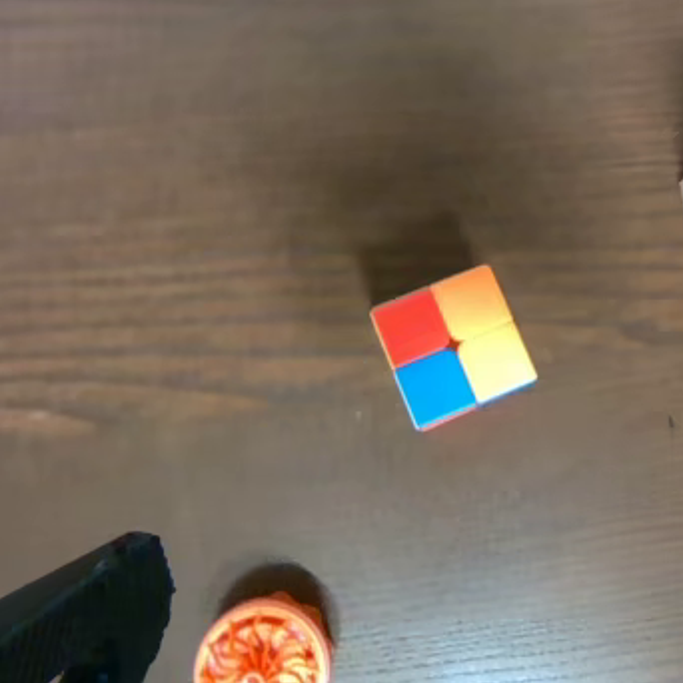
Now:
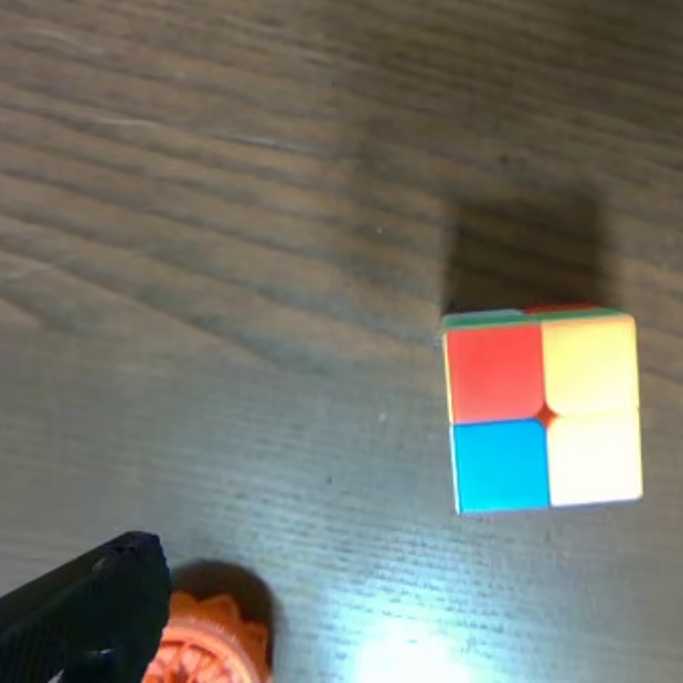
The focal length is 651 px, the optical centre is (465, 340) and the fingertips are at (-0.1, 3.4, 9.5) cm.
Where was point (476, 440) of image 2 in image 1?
[413, 374]
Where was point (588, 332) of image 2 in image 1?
[463, 283]
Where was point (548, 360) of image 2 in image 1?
[443, 308]
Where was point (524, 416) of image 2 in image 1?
[439, 349]
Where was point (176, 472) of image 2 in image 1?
[220, 502]
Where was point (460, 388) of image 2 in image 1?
[392, 345]
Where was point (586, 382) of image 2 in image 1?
[472, 314]
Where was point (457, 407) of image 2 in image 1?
[394, 357]
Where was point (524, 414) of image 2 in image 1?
[439, 347]
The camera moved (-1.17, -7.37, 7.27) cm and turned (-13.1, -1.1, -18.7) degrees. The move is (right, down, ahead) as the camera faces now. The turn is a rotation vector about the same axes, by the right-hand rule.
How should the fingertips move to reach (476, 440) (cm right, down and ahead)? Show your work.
In image 1: (413, 374)
Lens distortion: small
Without the rotation = (413, 374) rotated by (13.1, 1.1, 18.7) degrees = (441, 210)
Parallax in y = 210 - 440 = -230 px
Pixels from centre = 210 - 340 = -130 px
Depth = (focal length * move down - pixels from centre * move ahead) / parallax = (651 * (-7.37) - (-130) * 7.27) / (-230) = (-4797.87 - (-945.1)) / (-230) = -3852.77 / (-230) = 16.8 cm
Right of the camera = (x - centre x) * depth / focal length = (476 - 465) * 16.8 / 651 = 0.3 cm
Down from the camera = (y - centre y) * depth / focal length = (440 - 340) * 16.8 / 651 = 2.6 cm
From the fingertips = (right, down, depth) - fingertips = (0.3, 2.6, 16.8) - (-0.1, 3.4, 9.5) = (0.4, -0.8, 7.3) cm
Would the fingertips close on that exact spot? no
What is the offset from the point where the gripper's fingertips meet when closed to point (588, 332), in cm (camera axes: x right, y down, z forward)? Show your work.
In image 1: (463, 283)
Lens distortion: small
Without the rotation = (463, 283) rotated by (13.1, 1.1, 18.7) degrees = (520, 135)
Parallax in y = 135 - 332 = -197 px
Pixels from centre = 135 - 340 = -205 px
Depth = (focal length * move down - pixels from centre * move ahead) / parallax = (651 * (-7.37) - (-205) * 7.27) / (-197) = (-4797.87 - (-1490.35)) / (-197) = -3307.52 / (-197) = 16.8 cm
Right of the camera = (x - centre x) * depth / focal length = (588 - 465) * 16.8 / 651 = 3.2 cm
Down from the camera = (y - centre y) * depth / focal length = (332 - 340) * 16.8 / 651 = -0.2 cm
From the fingertips = (right, down, depth) - fingertips = (3.2, -0.2, 16.8) - (-0.1, 3.4, 9.5) = (3.3, -3.6, 7.3) cm
Would the fingertips close on that exact spot? no
